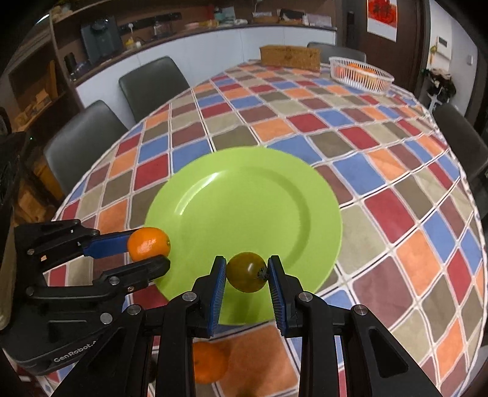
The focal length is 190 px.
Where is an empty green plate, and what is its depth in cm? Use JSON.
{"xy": [244, 198], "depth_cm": 22.3}
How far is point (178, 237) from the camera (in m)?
0.200
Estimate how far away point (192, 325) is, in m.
0.067
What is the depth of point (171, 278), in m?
0.163
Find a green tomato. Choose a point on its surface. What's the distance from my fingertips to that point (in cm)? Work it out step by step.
Where the fingertips would meet: pixel (248, 262), depth ≈ 12.9 cm
Green tomato: pixel (247, 272), depth ≈ 11.4 cm
Ahead = object depth − fingertip depth = 11.4 − 12.9 = -1.5 cm
Right of the fingertips ≈ -0.1 cm
Down from the fingertips ≈ 0.2 cm
Straight-line distance = √(ahead² + right² + down²) = √((-1.5)² + (-0.1)² + 0.2²) = 1.5 cm
